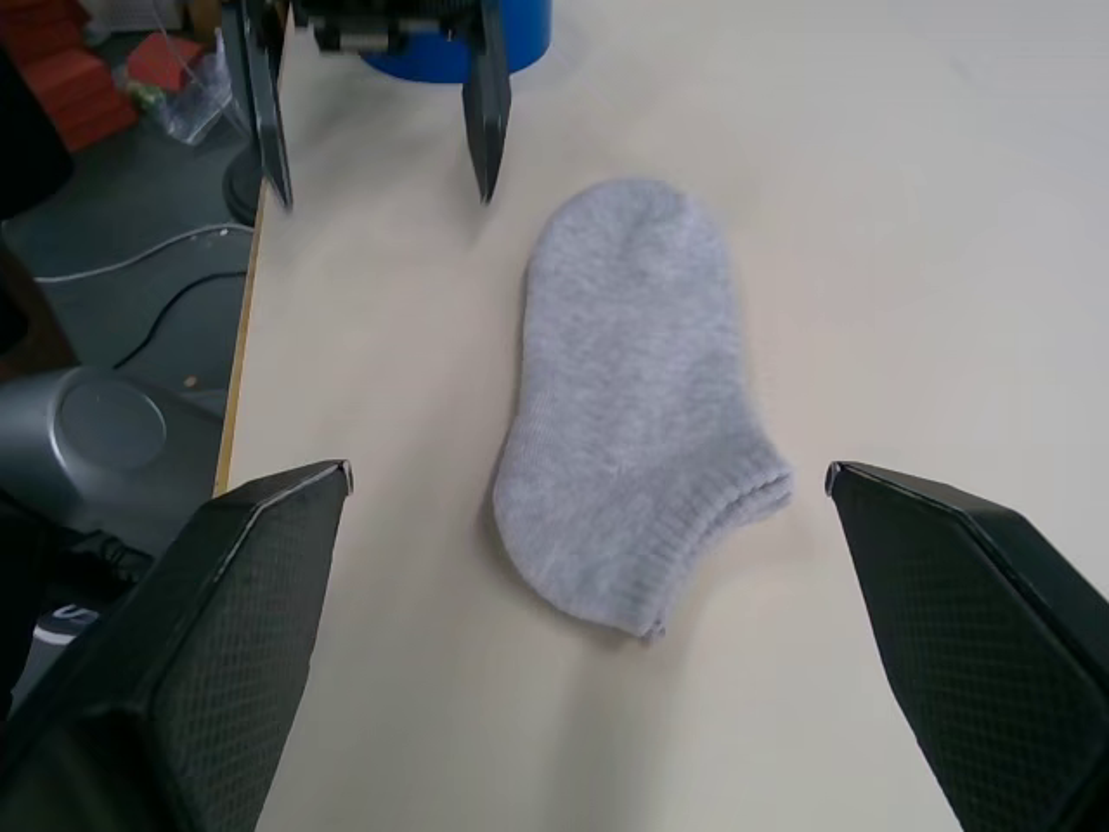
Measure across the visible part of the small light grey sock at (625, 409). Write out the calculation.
Real size ≈ 7.9 cm
Edges: (507, 444), (738, 377)
Apparent size = √((738 − 507)² + (444 − 377)²) = 241 px
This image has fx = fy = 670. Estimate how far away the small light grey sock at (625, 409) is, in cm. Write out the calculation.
Distance = focal length × real size ÷ apparent size = 670 × 7.9 ÷ 241 = 22.0 cm
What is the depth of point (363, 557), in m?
0.195
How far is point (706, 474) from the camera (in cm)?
19.4
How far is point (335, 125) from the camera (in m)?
0.327
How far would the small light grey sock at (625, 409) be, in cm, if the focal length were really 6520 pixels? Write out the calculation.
Distance = focal length × real size ÷ apparent size = 6520 × 7.9 ÷ 241 = 213.7 cm
